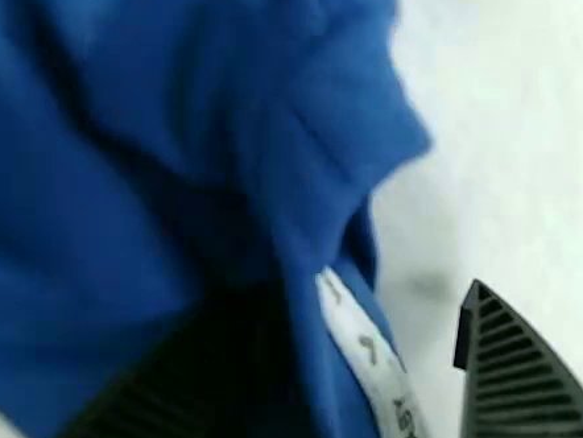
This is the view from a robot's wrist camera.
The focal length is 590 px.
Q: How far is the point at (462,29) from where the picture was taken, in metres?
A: Looks like 0.120 metres.
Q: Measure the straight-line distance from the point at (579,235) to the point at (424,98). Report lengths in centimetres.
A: Best guess: 4.2 centimetres.
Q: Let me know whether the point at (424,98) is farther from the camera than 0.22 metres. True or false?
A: false
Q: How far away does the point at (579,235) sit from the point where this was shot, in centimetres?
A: Estimated at 12.0 centimetres.
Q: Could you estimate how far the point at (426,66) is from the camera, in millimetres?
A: Looks like 122 millimetres.
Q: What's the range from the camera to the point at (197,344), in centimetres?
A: Estimated at 10.8 centimetres.
